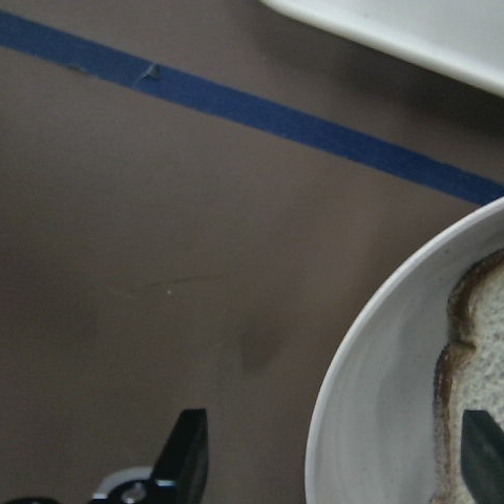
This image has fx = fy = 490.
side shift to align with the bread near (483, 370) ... 5.4 cm right
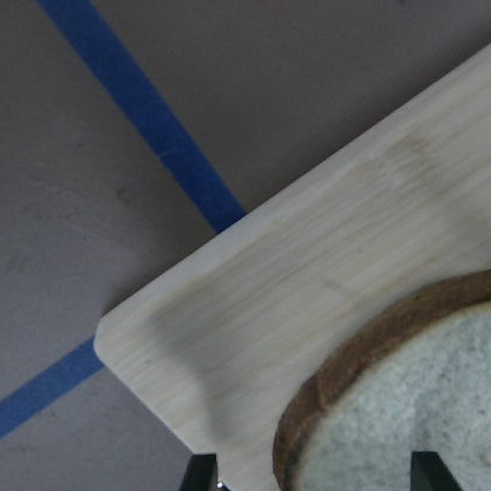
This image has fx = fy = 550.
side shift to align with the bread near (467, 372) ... 4.2 cm right
